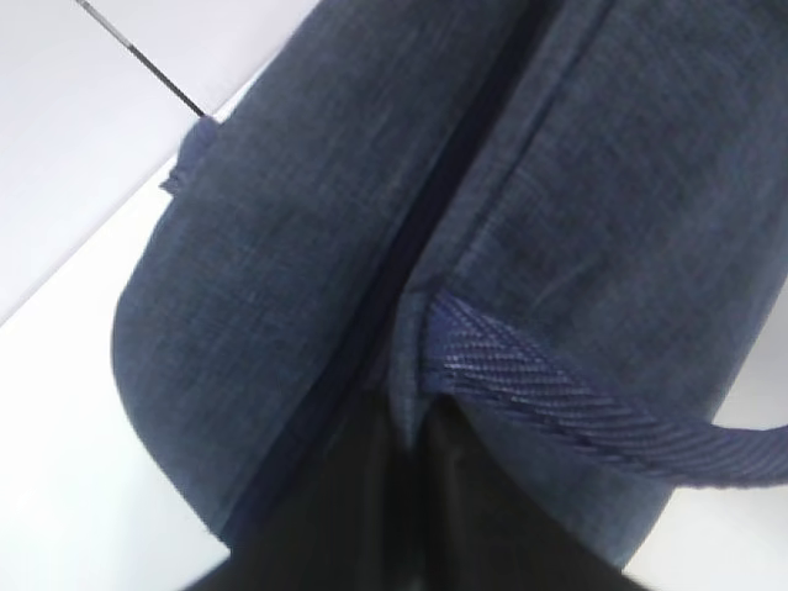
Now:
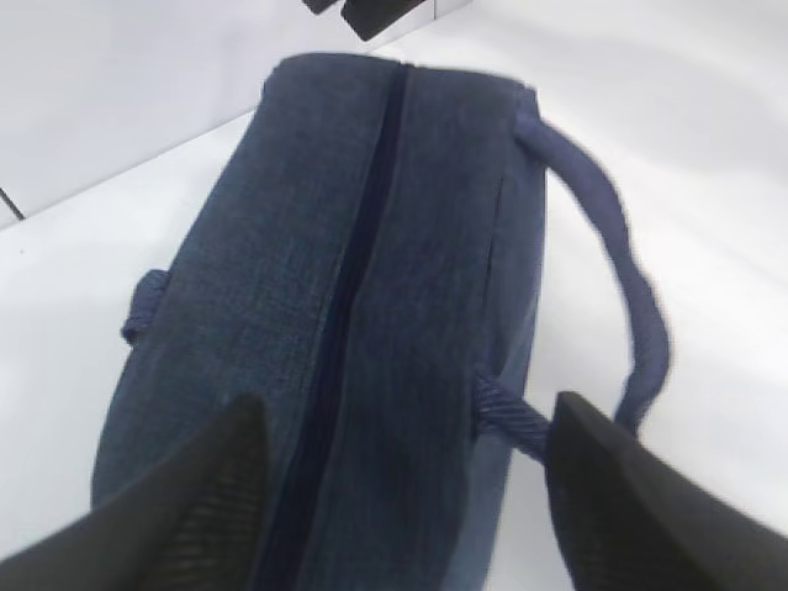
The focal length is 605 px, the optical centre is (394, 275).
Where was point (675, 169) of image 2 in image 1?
out of view
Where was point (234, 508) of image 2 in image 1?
on the gripper
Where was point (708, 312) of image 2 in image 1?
out of view
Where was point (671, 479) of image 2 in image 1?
on the gripper
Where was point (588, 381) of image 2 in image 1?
out of view
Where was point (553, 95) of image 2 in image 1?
out of view
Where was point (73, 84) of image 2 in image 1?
out of view
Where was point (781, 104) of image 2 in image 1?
out of view
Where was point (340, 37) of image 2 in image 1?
out of view
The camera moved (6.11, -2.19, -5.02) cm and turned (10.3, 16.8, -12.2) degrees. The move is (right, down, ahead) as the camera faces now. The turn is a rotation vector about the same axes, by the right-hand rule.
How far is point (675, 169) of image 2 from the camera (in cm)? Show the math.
In image 1: out of view, so can't triangulate
Depth by eye ≈ 46.2 cm
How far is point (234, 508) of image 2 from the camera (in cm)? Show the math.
In image 1: it moves with the camera, so can't triangulate
Depth by eye ≈ 10.0 cm
